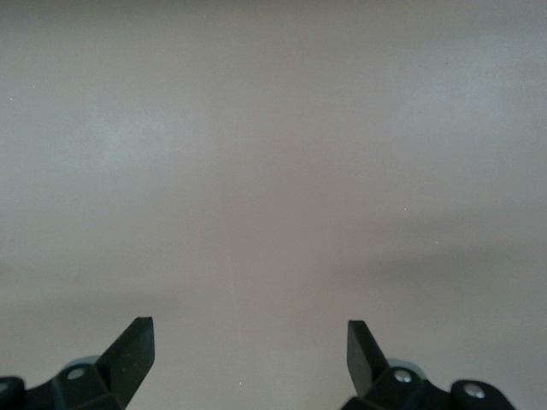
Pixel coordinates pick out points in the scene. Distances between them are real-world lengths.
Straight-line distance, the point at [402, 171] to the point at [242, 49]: 13 inches.
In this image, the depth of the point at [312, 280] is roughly 23 inches.
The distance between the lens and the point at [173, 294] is 23 inches.
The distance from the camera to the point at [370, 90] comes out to 21 inches.
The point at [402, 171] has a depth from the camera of 21 inches.
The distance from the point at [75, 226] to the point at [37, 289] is 5 inches.
